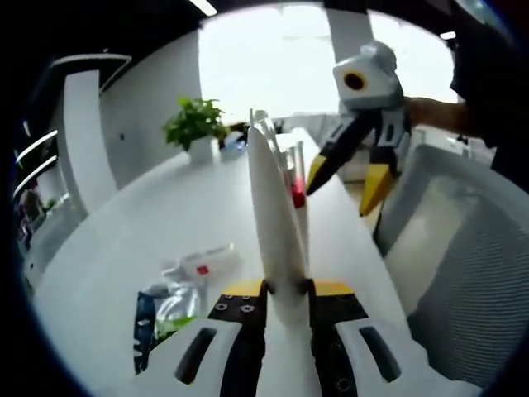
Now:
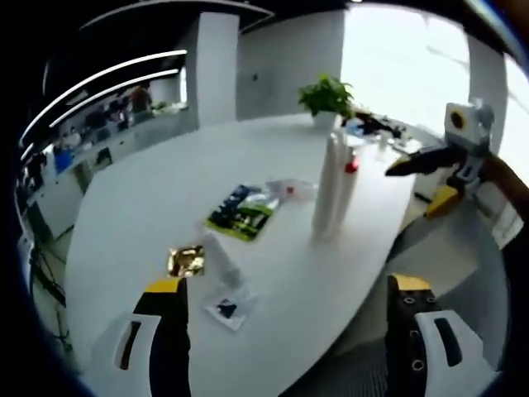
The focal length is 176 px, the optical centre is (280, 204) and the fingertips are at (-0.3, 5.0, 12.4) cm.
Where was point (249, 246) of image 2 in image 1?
out of view
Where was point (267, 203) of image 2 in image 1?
[186, 308]
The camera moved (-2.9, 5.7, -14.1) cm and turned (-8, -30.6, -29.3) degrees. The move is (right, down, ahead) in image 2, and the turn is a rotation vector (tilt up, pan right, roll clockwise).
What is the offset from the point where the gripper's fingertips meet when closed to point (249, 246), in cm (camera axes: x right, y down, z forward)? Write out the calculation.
Match in image 1: out of view, so can't triangulate
Depth ~ 28.0 cm
Right of the camera ~ -5.2 cm
Down from the camera ~ 7.0 cm
Offset = (right, down, depth) - fingertips = (-5.2, 7.0, 28.0) - (-0.3, 5.0, 12.4) = (-4.9, 2.0, 15.6) cm
Between the fingers? no
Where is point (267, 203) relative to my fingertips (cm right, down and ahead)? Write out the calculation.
Match in image 1: (186, 308)
Lens distortion: too large to triangulate
Depth ~ 37.1 cm
Right of the camera ~ -2.9 cm
Down from the camera ~ 0.0 cm
Offset = (right, down, depth) - fingertips = (-2.9, 0.0, 37.1) - (-0.3, 5.0, 12.4) = (-2.6, -5.0, 24.7) cm
Between the fingers? no
